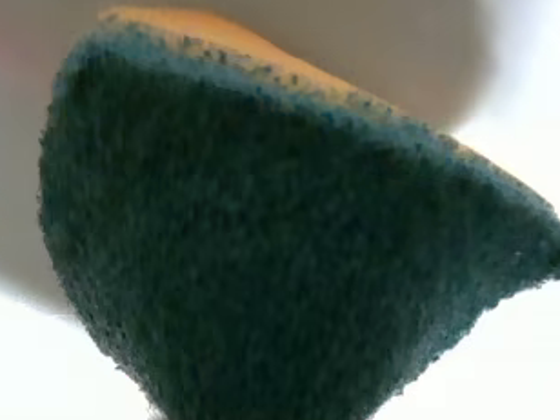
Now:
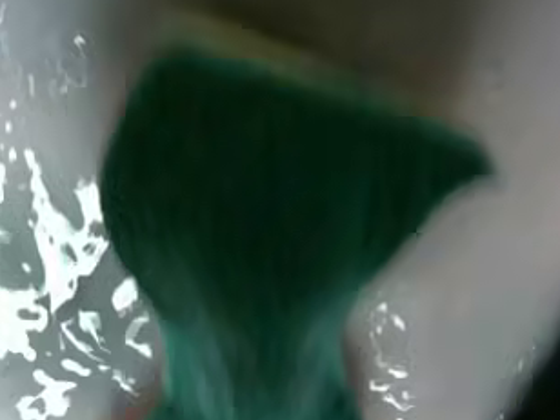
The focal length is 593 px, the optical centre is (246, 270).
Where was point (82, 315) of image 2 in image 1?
out of view
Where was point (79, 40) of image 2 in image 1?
out of view
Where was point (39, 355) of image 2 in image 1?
out of view
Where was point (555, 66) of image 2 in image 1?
out of view
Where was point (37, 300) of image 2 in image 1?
out of view
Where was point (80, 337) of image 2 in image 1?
out of view
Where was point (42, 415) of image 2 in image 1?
out of view
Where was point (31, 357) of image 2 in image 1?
out of view
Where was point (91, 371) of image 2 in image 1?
out of view
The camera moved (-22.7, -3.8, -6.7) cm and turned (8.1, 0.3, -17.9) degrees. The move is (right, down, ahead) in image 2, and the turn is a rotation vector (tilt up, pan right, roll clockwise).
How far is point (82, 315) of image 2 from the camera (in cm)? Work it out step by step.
Same point in image 1: out of view, so can't triangulate
Depth by eye ≈ 14.0 cm
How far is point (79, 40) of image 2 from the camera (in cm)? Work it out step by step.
Same point in image 1: out of view, so can't triangulate
Depth by eye ≈ 11.7 cm
